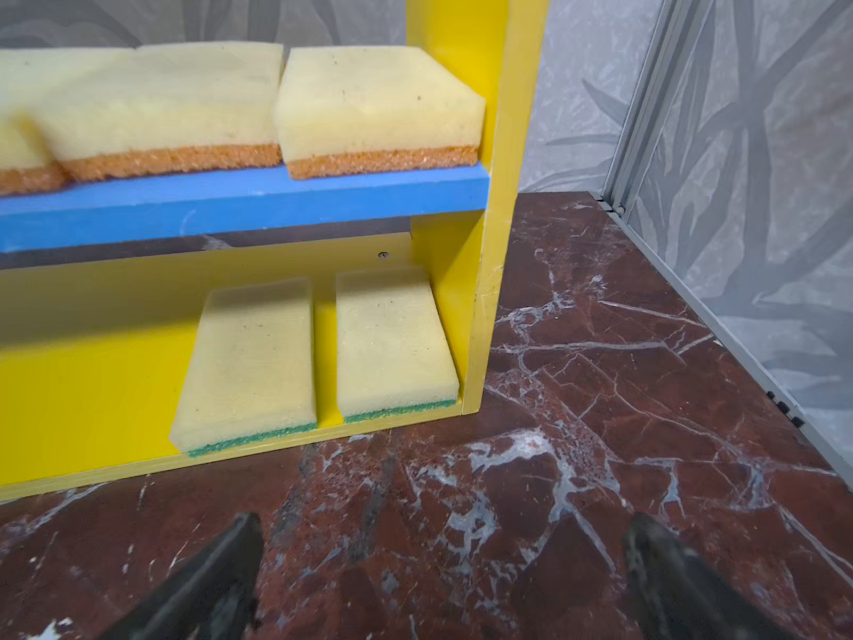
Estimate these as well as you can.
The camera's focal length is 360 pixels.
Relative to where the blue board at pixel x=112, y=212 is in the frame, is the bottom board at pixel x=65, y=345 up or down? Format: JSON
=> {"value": "down"}
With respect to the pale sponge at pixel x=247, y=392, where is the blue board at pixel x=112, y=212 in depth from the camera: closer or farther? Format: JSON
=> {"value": "closer"}
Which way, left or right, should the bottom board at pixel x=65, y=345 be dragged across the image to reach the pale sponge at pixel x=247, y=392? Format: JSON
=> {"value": "right"}
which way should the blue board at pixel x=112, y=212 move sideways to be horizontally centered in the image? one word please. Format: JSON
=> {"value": "right"}
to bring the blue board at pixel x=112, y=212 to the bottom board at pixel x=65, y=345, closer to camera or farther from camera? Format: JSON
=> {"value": "farther"}
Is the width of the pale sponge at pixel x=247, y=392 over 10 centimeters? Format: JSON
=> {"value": false}
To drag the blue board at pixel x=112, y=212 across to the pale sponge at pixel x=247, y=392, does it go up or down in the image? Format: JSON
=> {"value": "down"}
